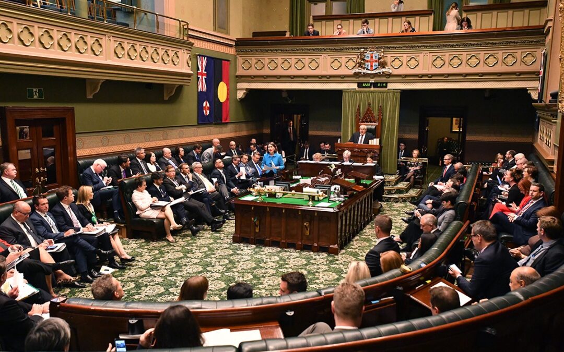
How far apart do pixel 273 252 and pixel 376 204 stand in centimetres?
366

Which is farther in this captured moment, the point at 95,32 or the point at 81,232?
the point at 95,32

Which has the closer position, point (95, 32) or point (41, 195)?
point (41, 195)

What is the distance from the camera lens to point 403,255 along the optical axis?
6.01 metres

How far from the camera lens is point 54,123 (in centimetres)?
999

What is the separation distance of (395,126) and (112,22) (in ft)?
29.7

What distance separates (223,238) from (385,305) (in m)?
5.00

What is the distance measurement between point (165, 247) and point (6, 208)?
8.12 feet

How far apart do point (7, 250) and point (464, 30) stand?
12640 millimetres

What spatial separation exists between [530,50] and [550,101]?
5342mm

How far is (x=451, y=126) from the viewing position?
64.4ft

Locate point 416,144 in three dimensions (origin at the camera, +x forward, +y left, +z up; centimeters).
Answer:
(1706, -485, 113)

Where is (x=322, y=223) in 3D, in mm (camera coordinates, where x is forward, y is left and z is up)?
(7629, -661, -766)

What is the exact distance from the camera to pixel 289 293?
412 centimetres

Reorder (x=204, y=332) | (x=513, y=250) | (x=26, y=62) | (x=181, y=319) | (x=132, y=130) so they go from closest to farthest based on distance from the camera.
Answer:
(x=181, y=319) < (x=204, y=332) < (x=513, y=250) < (x=26, y=62) < (x=132, y=130)

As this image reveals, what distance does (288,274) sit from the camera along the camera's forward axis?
4.23 m

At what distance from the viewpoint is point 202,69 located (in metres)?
14.1

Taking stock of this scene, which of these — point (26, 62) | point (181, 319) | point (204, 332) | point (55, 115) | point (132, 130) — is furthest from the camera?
point (132, 130)

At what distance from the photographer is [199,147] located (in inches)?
478

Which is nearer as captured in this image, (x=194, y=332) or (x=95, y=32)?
(x=194, y=332)

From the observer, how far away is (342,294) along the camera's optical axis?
10.3 ft

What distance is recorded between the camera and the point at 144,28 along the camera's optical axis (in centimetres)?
1109

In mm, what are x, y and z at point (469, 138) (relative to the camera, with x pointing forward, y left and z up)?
(16422, -6518, 1305)
